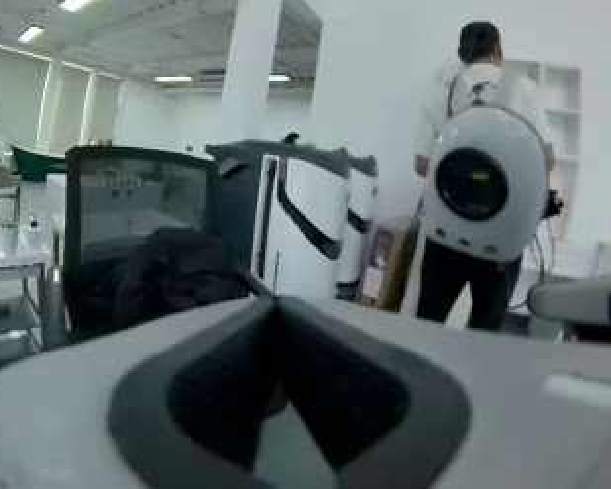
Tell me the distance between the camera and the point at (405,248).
That's 203 centimeters.
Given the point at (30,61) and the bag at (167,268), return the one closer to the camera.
The closer one is the bag at (167,268).
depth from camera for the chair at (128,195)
Estimated at 82 centimeters.
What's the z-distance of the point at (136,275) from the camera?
Estimated at 64 centimeters.
